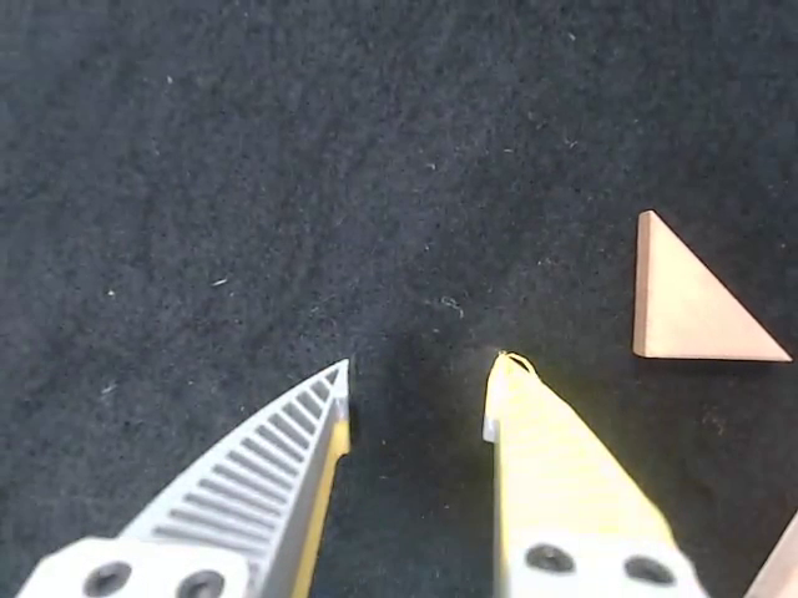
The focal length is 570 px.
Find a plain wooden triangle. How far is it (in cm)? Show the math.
Location: (688, 317)
Edges: (644, 355), (721, 283)
Size in the image = √((721 - 644)² + (355 - 283)²) = 105 px
Real size ≈ 2.6 cm
Distance = focal length · real size / size in the image = 570 · 2.6 / 105 = 14.1 cm
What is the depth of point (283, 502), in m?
0.087
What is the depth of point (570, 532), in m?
0.079
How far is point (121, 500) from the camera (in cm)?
14.2
